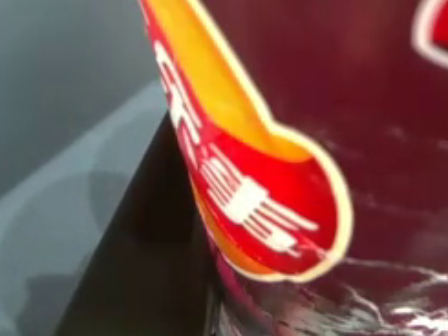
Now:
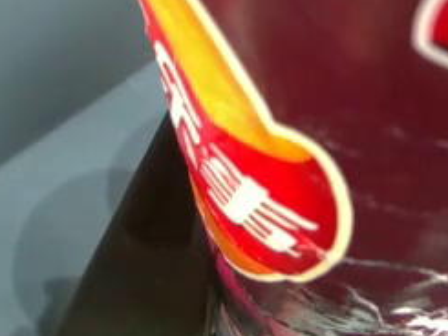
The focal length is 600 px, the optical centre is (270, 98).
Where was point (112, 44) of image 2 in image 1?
[68, 96]
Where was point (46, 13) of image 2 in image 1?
out of view
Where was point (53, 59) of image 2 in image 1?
[5, 114]
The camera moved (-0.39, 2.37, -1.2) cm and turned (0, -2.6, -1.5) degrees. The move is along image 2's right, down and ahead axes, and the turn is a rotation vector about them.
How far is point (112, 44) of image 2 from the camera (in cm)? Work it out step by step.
In image 1: (68, 96)
Lens distortion: small
Without the rotation = (68, 96) rotated by (0, 2.6, 1.5) degrees = (98, 91)
Parallax in y = 91 - 44 = 47 px
Pixels from centre = 91 - 98 = -7 px
Depth = (focal length · move down - pixels from centre · move ahead) / parallax = (600 · 2.37 - (-7) · (-1.2)) / 47 = (1422 - 8.4) / 47 = 1413.6 / 47 = 30.1 cm
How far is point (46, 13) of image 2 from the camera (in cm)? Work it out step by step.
In image 1: out of view, so can't triangulate
Depth by eye ≈ 31.5 cm
